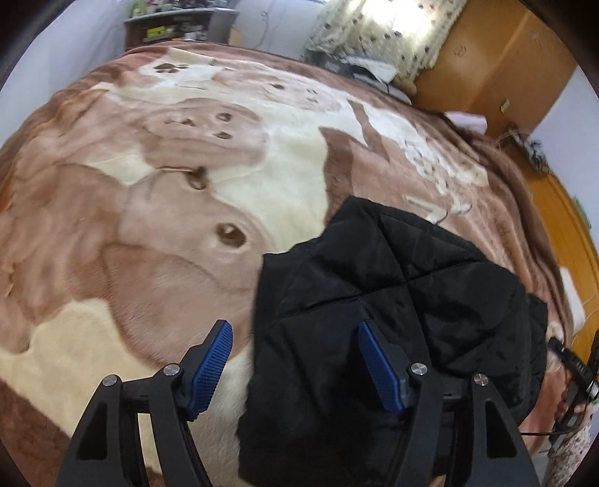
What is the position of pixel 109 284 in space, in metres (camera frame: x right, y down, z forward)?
(-0.204, 0.024, 0.192)

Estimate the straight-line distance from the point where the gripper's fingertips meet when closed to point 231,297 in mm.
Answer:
129

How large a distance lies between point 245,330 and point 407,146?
688 millimetres

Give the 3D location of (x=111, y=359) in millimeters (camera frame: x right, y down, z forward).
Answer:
(-184, 97, 159)

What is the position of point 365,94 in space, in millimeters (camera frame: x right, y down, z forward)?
(284, -701, 754)

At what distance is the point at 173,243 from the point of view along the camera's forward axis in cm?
24.3

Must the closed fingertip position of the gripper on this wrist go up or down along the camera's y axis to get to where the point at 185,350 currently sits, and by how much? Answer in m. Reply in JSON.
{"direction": "down", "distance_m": 0.052}

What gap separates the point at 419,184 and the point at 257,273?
1.475ft

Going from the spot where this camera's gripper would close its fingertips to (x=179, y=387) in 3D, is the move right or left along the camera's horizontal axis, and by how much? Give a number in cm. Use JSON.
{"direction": "left", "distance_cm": 4.2}

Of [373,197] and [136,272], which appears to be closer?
[136,272]

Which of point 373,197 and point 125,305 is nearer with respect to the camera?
point 125,305

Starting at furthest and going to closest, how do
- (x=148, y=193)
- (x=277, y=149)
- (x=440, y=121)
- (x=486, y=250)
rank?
(x=440, y=121) > (x=486, y=250) > (x=277, y=149) > (x=148, y=193)

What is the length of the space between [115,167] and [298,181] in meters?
0.292

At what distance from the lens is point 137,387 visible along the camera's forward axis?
64 millimetres

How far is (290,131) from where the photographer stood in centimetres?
41.2

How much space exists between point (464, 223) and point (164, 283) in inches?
24.55

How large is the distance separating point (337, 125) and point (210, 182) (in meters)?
0.372

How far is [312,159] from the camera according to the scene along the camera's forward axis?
38.3 centimetres

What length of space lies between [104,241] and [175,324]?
0.140m

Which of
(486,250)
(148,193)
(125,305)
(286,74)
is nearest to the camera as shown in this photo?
(125,305)

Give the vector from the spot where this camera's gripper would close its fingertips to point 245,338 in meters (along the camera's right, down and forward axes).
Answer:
(-0.052, 0.043, 0.093)

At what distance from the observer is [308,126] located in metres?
0.445

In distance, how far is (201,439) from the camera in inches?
6.16

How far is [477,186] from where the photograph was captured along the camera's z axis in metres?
0.643

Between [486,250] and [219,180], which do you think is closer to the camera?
[219,180]

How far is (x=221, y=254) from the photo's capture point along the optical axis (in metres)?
0.258

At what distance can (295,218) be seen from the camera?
0.316 m
